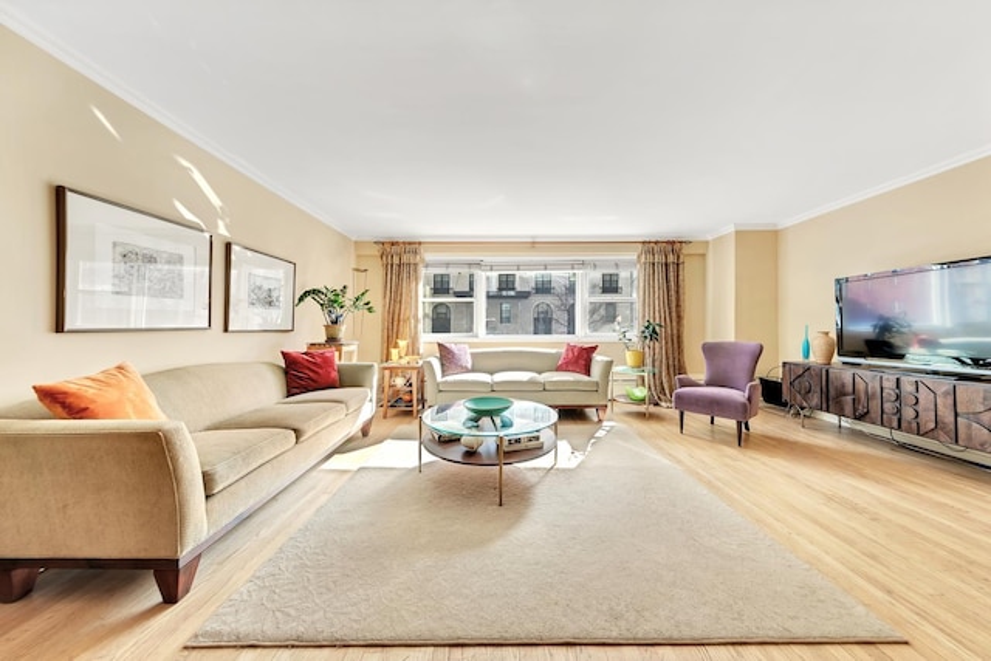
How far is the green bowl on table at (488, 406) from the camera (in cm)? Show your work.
Edges: (463, 404), (512, 404)
Real size ≈ 33.5 cm
Size in pixels = 512 - 463 = 49 px
Focal length ≈ 390 px
Distance = focal length × real size / size in pixels = 390 × 33.5 / 49 = 266.6 cm
